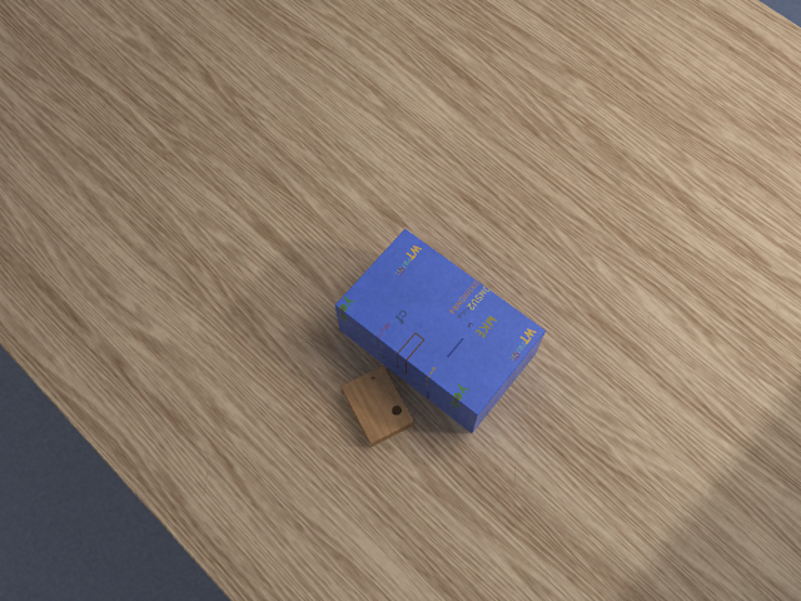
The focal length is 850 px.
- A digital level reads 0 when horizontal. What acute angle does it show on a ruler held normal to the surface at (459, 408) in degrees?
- 1 deg.
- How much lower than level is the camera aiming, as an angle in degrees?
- 67 deg.
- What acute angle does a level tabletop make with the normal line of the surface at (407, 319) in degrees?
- 90 deg.
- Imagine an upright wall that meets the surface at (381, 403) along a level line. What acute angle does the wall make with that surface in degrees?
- 90 deg.
